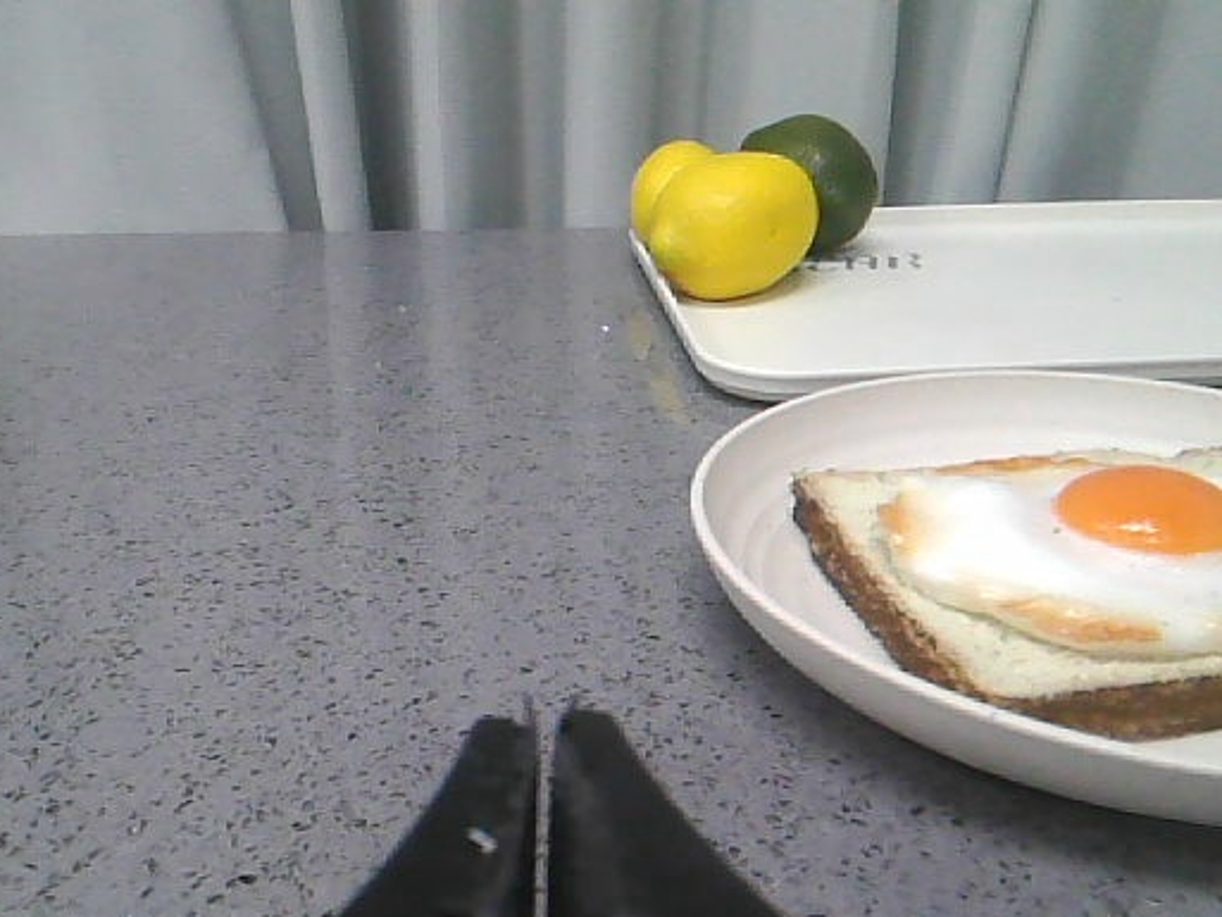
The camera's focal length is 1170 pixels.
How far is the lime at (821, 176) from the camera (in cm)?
58.1
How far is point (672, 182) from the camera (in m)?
0.524
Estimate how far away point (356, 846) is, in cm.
21.6
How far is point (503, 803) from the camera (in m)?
0.099
